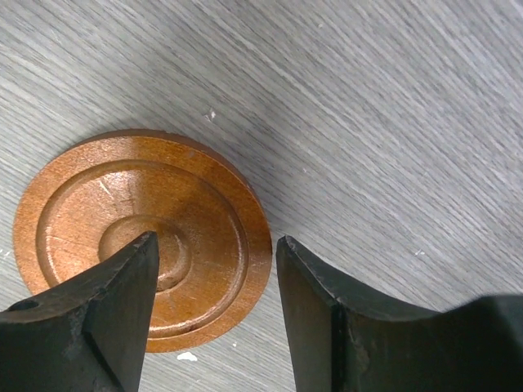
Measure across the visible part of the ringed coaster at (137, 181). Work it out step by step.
Real span ≈ 10.4 cm
Edge pixels: (35, 177), (261, 292)
Apparent span = √((261 − 35)² + (292 − 177)²) = 254 px
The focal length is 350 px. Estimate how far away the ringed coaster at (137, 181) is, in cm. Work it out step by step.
Depth = focal length × real span ÷ apparent span = 350 × 10.4 ÷ 254 = 14.3 cm
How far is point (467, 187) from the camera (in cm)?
15.3
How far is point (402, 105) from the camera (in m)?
0.137
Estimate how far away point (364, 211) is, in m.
0.157
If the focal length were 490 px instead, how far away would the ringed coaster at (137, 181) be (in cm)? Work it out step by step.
Depth = focal length × real span ÷ apparent span = 490 × 10.4 ÷ 254 = 20.1 cm
